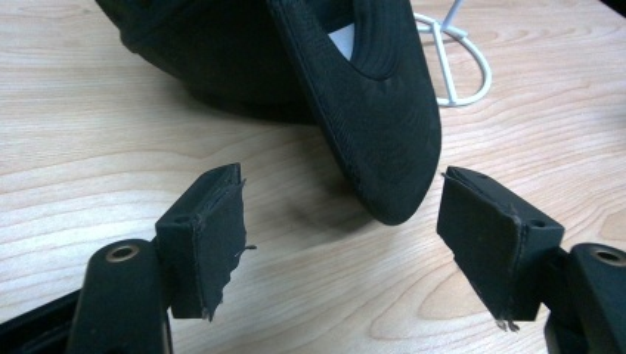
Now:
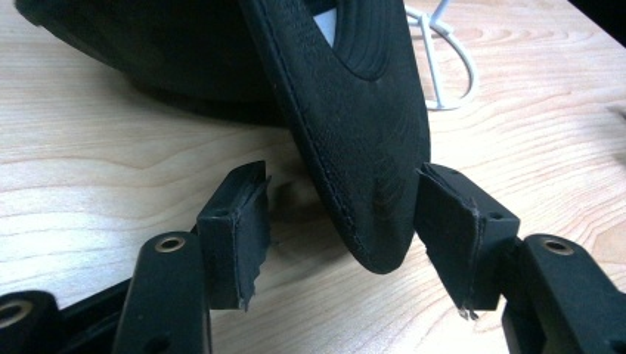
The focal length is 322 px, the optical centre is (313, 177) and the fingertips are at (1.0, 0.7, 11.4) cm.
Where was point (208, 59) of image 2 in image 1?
[255, 68]
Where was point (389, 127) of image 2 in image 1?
[399, 120]
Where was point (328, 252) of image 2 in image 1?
[350, 223]
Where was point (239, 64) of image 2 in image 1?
[277, 70]
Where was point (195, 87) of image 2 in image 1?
[243, 91]
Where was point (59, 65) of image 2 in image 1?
[138, 82]
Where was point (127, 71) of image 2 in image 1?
[193, 84]
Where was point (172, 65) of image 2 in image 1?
[228, 74]
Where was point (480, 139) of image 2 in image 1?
[491, 131]
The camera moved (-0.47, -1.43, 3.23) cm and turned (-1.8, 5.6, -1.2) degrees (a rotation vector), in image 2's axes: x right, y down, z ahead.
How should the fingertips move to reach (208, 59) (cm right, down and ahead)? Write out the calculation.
Match in image 1: (255, 68)
Lens distortion: small
With the camera's turn undone = (255, 68) rotated by (1.8, -5.6, 1.2) degrees = (223, 52)
Shift in x = 223 - 208 = 15 px
Pixels from centre = 223 - 313 = -90 px
Depth = (focal length * move right - pixels from centre * move ahead) / shift = (322 * (-0.47) - (-90) * 3.23) / 15 = (-151.34 - (-290.7)) / 15 = 139.36 / 15 = 9.3 cm
Right of the camera = (x - centre x) * depth / focal length = (208 - 313) * 9.3 / 322 = -3.0 cm
Down from the camera = (y - centre y) * depth / focal length = (59 - 177) * 9.3 / 322 = -3.4 cm
Offset = (right, down, depth) - fingertips = (-3.0, -3.4, 9.3) - (1.0, 0.7, 11.4) = (-4.0, -4.1, -2.1) cm
Is that point where the fingertips would close? no
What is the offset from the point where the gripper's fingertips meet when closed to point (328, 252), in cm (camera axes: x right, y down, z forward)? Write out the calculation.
Match in image 1: (350, 223)
Lens distortion: small
With the camera's turn undone = (350, 223) rotated by (1.8, -5.6, 1.2) degrees = (317, 213)
Shift in y = 213 - 252 = -39 px
Pixels from centre = 213 - 177 = 36 px
Depth = (focal length * move down - pixels from centre * move ahead) / shift = (322 * (-1.43) - 36 * 3.23) / (-39) = (-460.46 - 116.28) / (-39) = -576.74 / (-39) = 14.8 cm
Right of the camera = (x - centre x) * depth / focal length = (328 - 313) * 14.8 / 322 = 0.7 cm
Down from the camera = (y - centre y) * depth / focal length = (252 - 177) * 14.8 / 322 = 3.4 cm
Offset = (right, down, depth) - fingertips = (0.7, 3.4, 14.8) - (1.0, 0.7, 11.4) = (-0.3, 2.7, 3.4) cm
Is that point where the fingertips would close? no
